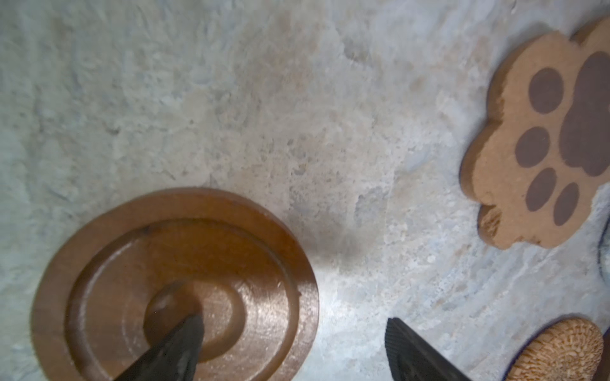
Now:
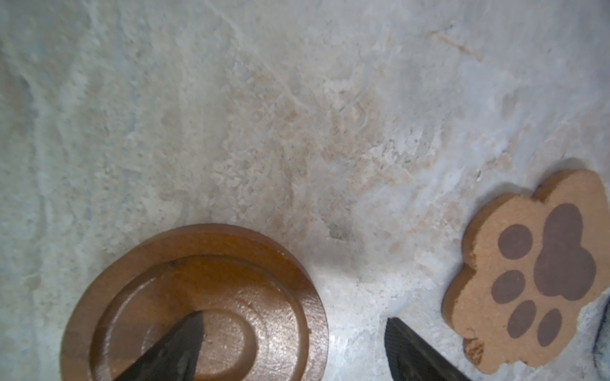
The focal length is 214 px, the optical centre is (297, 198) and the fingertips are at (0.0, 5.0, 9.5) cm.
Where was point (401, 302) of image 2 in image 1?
[418, 158]
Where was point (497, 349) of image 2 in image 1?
[513, 221]
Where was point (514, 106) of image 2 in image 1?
out of view
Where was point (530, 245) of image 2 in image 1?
[560, 98]
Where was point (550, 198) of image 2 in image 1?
[587, 42]
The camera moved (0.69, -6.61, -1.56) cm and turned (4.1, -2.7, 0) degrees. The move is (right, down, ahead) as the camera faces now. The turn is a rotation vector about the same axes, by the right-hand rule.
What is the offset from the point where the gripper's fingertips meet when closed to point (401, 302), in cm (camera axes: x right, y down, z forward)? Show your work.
Match in image 1: (418, 158)
Lens distortion: small
Corrected for the turn = (418, 158) rotated by (-4.1, 2.7, 0) degrees = (430, 173)
Shift in y = 173 - 302 = -129 px
Pixels from centre = 173 - 198 = -25 px
Depth = (focal length * move down - pixels from centre * move ahead) / shift = (214 * (-6.61) - (-25) * (-1.56)) / (-129) = (-1414.54 - 39) / (-129) = -1453.54 / (-129) = 11.3 cm
Right of the camera ≈ 5.5 cm
Down from the camera ≈ 5.1 cm
Offset = (right, down, depth) - fingertips = (5.5, 5.1, 11.3) - (0.0, 5.0, 9.5) = (5.5, 0.1, 1.8) cm
If I closed now, would that point be between the fingertips? no
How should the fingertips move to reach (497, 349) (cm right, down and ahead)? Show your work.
Match in image 1: (513, 221)
Lens distortion: small
Corrected for the turn = (513, 221) rotated by (-4.1, 2.7, 0) degrees = (537, 238)
Shift in y = 238 - 349 = -111 px
Pixels from centre = 238 - 198 = 40 px
Depth = (focal length * move down - pixels from centre * move ahead) / shift = (214 * (-6.61) - 40 * (-1.56)) / (-111) = (-1414.54 - (-62.4)) / (-111) = -1352.14 / (-111) = 12.2 cm
Right of the camera ≈ 11.5 cm
Down from the camera ≈ 8.0 cm
Offset = (right, down, depth) - fingertips = (11.5, 8.0, 12.2) - (0.0, 5.0, 9.5) = (11.5, 3.0, 2.7) cm
If I closed now, would that point be between the fingertips? no
